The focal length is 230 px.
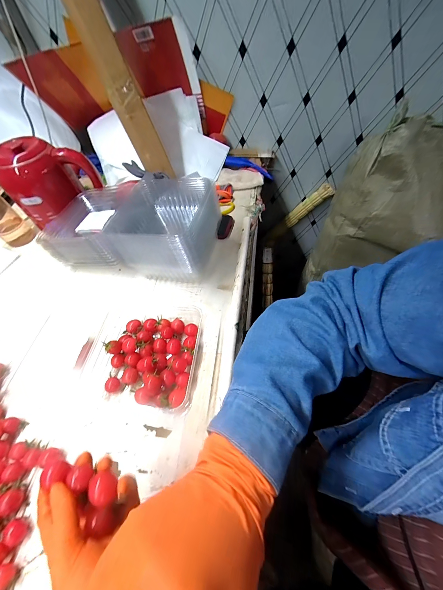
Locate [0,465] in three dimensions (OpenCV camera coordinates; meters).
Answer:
(-0.307, 0.237, 0.322)

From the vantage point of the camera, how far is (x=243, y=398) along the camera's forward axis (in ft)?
0.677

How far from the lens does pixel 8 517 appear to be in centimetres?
29.4

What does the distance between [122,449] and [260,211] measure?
0.582 meters

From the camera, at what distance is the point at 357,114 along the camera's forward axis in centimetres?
63.4

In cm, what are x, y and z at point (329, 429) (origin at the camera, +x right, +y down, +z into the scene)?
(15.1, 18.9, 32.5)

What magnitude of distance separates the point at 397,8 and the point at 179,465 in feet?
2.510

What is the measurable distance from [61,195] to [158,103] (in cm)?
35.4

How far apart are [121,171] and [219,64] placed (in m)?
0.433

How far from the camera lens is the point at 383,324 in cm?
21.6

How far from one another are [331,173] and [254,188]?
0.296 metres

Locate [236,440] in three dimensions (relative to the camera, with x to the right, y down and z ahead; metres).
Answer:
(0.011, 0.112, 0.178)

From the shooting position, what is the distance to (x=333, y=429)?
1.064 ft

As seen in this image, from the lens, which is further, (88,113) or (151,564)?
(88,113)

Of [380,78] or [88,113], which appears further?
[88,113]

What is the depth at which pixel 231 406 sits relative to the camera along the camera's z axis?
20.8 centimetres

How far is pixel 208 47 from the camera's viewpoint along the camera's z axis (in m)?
0.655

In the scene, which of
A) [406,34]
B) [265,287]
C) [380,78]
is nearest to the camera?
[406,34]

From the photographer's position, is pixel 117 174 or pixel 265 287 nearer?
pixel 117 174

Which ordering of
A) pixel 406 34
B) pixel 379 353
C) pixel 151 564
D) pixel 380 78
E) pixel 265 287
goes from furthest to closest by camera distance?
1. pixel 265 287
2. pixel 380 78
3. pixel 406 34
4. pixel 379 353
5. pixel 151 564

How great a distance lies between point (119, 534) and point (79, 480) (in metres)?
0.101

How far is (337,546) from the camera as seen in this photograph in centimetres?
28.1

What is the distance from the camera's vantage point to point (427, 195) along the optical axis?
52.7cm
